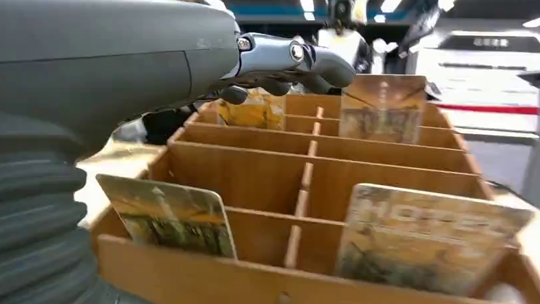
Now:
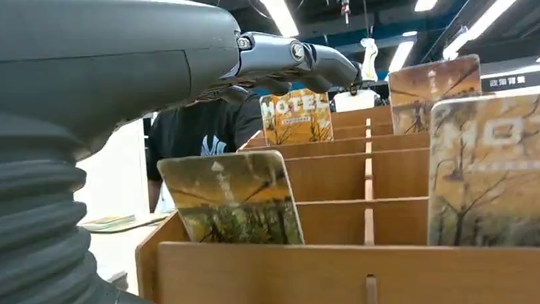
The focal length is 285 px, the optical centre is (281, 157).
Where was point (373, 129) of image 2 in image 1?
[321, 122]
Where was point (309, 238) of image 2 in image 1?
[242, 243]
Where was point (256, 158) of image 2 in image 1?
[195, 194]
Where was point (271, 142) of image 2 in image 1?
[222, 118]
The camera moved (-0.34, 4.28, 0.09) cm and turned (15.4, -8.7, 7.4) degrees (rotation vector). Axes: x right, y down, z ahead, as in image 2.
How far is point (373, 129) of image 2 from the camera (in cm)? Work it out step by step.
Match in image 1: (321, 122)
Lens distortion: small
With the camera's turn undone = (321, 122) rotated by (-15.4, 8.7, -7.4) degrees = (367, 191)
Shift in y = 191 - 129 = 62 px
Pixels from centre = 191 - 157 = 34 px
Depth = (focal length * move down - pixels from centre * move ahead) / shift = (285 * 4.28 - 34 * 0.09) / 62 = (1219.8 - 3.06) / 62 = 1216.74 / 62 = 19.6 cm
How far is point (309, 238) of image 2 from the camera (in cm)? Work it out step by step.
Match in image 1: (242, 243)
Lens distortion: small
With the camera's turn undone = (242, 243) rotated by (-15.4, 8.7, -7.4) degrees = (302, 338)
Shift in y = 338 - 238 = 100 px
Pixels from centre = 338 - 157 = 181 px
Depth = (focal length * move down - pixels from centre * move ahead) / shift = (285 * 4.28 - 181 * 0.09) / 100 = (1219.8 - 16.29) / 100 = 1203.51 / 100 = 12.0 cm
